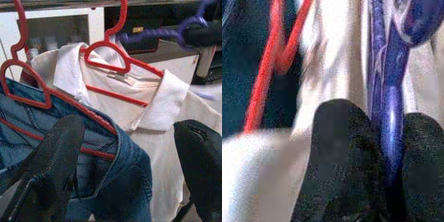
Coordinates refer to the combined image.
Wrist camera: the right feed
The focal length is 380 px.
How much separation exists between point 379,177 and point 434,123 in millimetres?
23

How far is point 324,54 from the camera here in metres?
0.198

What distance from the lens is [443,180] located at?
69 millimetres

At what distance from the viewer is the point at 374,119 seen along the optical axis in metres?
0.089

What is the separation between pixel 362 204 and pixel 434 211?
13 millimetres

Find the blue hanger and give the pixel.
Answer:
[410, 5]

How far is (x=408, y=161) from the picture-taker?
2.95 inches

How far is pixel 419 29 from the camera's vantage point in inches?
2.57

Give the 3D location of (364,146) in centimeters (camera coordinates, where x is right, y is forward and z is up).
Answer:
(0.6, 7.4, -0.7)

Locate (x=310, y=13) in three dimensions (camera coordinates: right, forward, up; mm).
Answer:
(-13, 211, 55)

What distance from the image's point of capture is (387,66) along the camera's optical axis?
84mm

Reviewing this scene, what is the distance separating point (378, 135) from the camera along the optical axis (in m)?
0.083

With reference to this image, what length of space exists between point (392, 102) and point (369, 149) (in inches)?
0.60

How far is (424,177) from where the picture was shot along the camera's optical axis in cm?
7.0
